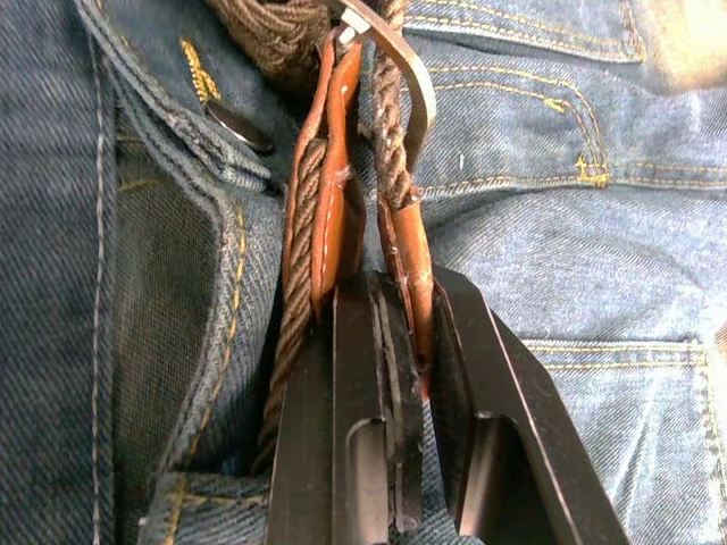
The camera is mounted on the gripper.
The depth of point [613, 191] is 0.171m.
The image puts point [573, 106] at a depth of 0.172m.
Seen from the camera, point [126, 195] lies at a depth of 0.096m.
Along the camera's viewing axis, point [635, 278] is 0.159m out.
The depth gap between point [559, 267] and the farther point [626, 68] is 0.073m.
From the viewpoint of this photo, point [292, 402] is 0.061m away.
